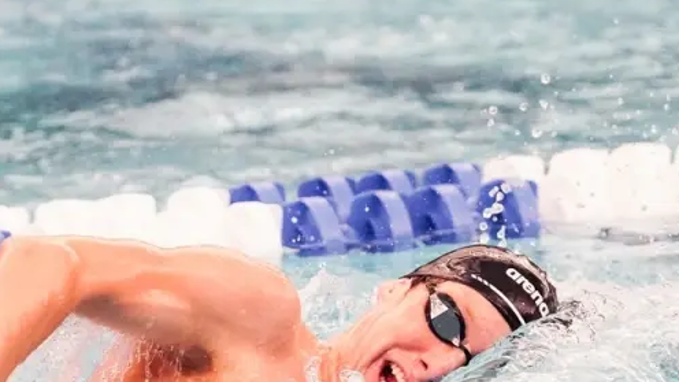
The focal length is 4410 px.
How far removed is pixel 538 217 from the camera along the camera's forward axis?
11737 mm

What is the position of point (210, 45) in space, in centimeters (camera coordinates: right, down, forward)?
(-44, -49, 1486)

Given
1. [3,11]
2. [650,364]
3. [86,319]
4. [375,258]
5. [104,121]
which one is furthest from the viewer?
[3,11]

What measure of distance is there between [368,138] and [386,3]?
2926 mm

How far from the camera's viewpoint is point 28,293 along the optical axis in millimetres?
5982

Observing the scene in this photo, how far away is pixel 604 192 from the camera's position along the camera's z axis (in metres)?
11.8

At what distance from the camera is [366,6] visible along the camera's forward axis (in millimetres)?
15709

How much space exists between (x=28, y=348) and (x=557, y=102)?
7.54 metres

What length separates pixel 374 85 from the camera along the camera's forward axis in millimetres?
13927

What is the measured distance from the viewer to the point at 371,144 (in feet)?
41.9

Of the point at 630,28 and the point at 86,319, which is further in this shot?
the point at 630,28

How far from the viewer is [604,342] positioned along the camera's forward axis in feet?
27.3

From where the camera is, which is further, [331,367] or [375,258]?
[375,258]

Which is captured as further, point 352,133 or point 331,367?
point 352,133

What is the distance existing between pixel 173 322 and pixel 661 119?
632 cm

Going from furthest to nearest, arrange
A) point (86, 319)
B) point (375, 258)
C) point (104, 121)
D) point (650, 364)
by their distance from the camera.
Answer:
1. point (104, 121)
2. point (375, 258)
3. point (650, 364)
4. point (86, 319)

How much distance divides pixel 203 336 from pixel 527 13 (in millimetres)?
8522

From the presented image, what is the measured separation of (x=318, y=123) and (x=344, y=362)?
5854mm

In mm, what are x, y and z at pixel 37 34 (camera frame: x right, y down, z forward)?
(-1046, -541, 15260)

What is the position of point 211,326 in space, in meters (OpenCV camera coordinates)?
(-0.20, 0.21, 6.81)

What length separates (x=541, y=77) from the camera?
1393cm

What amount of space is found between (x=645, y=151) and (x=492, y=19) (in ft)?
10.6

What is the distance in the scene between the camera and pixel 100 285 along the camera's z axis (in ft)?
20.7
